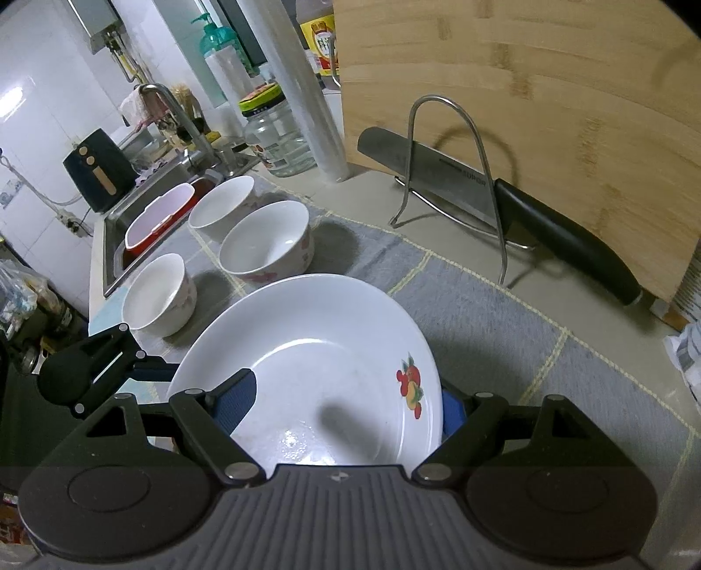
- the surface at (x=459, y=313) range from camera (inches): 9.8
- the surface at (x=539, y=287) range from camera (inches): 9.3
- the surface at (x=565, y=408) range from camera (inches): 2.9
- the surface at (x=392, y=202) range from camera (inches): 14.6
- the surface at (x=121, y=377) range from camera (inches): 7.1
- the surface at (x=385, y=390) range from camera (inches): 5.6
